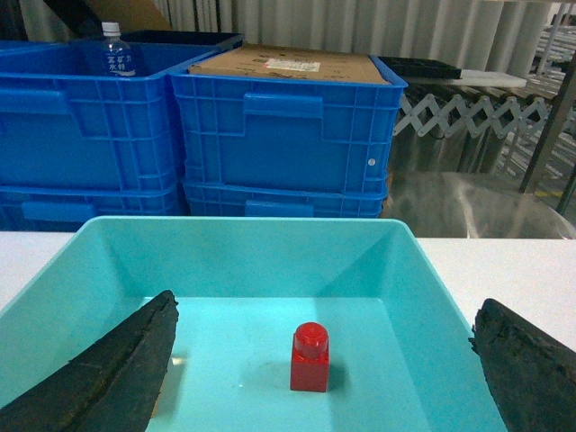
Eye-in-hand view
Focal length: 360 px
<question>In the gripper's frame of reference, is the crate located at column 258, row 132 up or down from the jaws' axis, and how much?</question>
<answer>down by 7 centimeters</answer>
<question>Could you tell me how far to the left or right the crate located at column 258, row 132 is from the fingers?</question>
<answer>left by 6 centimeters</answer>
